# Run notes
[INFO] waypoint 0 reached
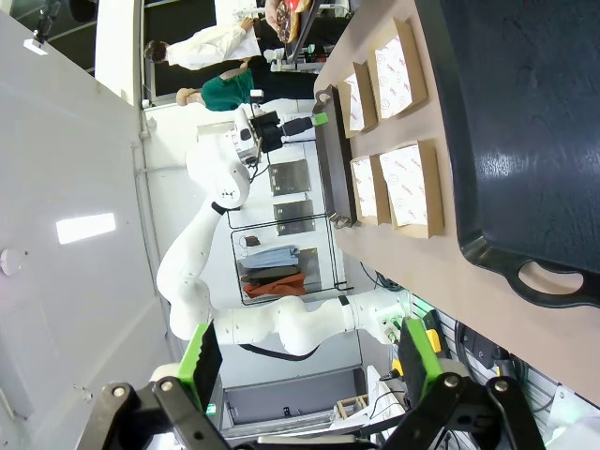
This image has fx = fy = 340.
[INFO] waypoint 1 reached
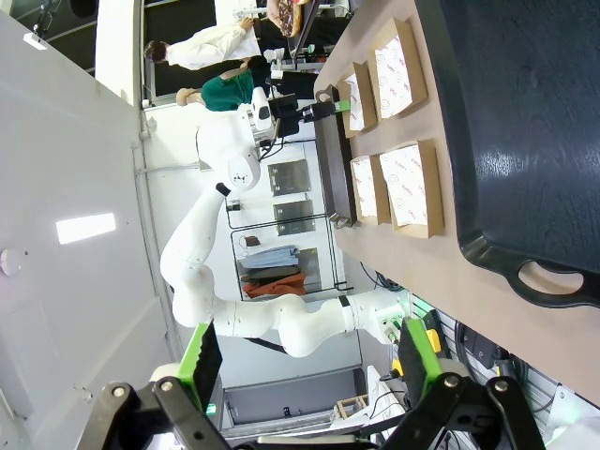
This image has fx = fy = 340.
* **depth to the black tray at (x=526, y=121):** 0.27 m.
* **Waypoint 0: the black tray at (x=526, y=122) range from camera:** 0.27 m.
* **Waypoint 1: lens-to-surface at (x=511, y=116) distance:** 0.28 m.
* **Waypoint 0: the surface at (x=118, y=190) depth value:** 3.39 m.
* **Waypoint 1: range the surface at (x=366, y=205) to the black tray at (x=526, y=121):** 0.49 m.
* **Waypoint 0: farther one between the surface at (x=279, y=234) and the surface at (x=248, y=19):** The surface at (x=279, y=234).
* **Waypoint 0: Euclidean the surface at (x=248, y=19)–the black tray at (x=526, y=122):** 2.31 m.
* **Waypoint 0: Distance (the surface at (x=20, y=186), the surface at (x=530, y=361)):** 2.56 m.
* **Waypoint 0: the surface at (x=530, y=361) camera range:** 0.30 m.
